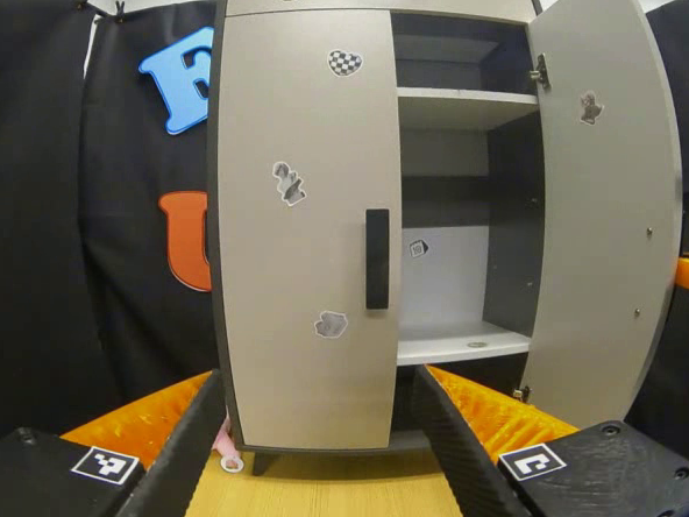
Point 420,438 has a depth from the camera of 642 millimetres.
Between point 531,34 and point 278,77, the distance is 414 millimetres.
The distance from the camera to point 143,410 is 109 millimetres.
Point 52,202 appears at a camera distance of 765 millimetres.
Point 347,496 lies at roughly 638 millimetres from the camera.
